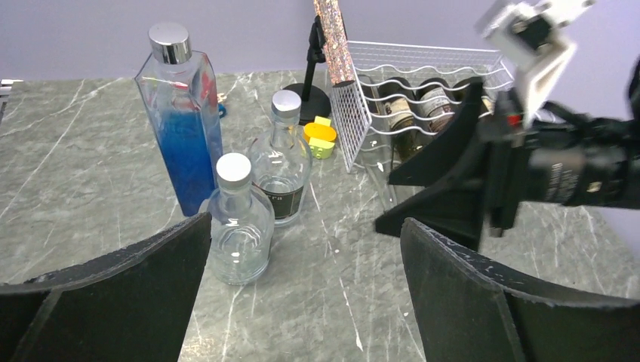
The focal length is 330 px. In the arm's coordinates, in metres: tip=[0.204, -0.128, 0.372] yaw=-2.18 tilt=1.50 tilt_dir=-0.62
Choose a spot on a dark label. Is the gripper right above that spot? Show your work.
Dark label: pixel (285, 201)
Where the gripper would land: (260, 345)
Gap right in the picture ≈ 0.011 m
Gap up in the picture ≈ 0.175 m
Picture right, in the arm's axes = (cos(yaw), sin(yaw)) = (cos(-2.18), sin(-2.18)) = (-0.572, -0.820)
Picture up, in the arm's axes = (-sin(yaw), cos(yaw)) = (0.820, -0.572)
Move = gap right × picture right + gap up × picture up = 0.011 × (-0.572, -0.820) + 0.175 × (0.820, -0.572) = (0.137, -0.109) m
Target = tip + move = (0.204, -0.128) + (0.137, -0.109) = (0.341, -0.237) m
Distance to move = √(0.137² + (-0.109)²) = 0.175 m
Lined up (within 0.02 m)? 0.175 ≥ 0.02, so no
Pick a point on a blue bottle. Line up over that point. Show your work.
Blue bottle: pixel (176, 77)
Where the gripper would land: (260, 345)
Gap right in the picture ≈ -0.115 m
Gap up in the picture ≈ 0.182 m
Picture right, in the arm's axes = (cos(yaw), sin(yaw)) = (cos(-2.18), sin(-2.18)) = (-0.572, -0.820)
Picture up, in the arm's axes = (-sin(yaw), cos(yaw)) = (0.820, -0.572)
Move = gap right × picture right + gap up × picture up = -0.115 × (-0.572, -0.820) + 0.182 × (0.820, -0.572) = (0.215, -0.010) m
Target = tip + move = (0.204, -0.128) + (0.215, -0.010) = (0.419, -0.138) m
Distance to move = √(0.215² + (-0.010)²) = 0.215 m
Lined up already (within 0.02 m)? 0.215 ≥ 0.02, so no
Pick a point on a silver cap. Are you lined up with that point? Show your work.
Silver cap: pixel (167, 33)
Where the gripper would land: (260, 345)
Gap right in the picture ≈ -0.122 m
Gap up in the picture ≈ 0.200 m
Picture right, in the arm's axes = (cos(yaw), sin(yaw)) = (cos(-2.18), sin(-2.18)) = (-0.572, -0.820)
Picture up, in the arm's axes = (-sin(yaw), cos(yaw)) = (0.820, -0.572)
Move = gap right × picture right + gap up × picture up = -0.122 × (-0.572, -0.820) + 0.200 × (0.820, -0.572) = (0.234, -0.014) m
Target = tip + move = (0.204, -0.128) + (0.234, -0.014) = (0.438, -0.142) m
Distance to move = √(0.234² + (-0.014)²) = 0.234 m
Lined up (within 0.02 m)? 0.234 ≥ 0.02, so no
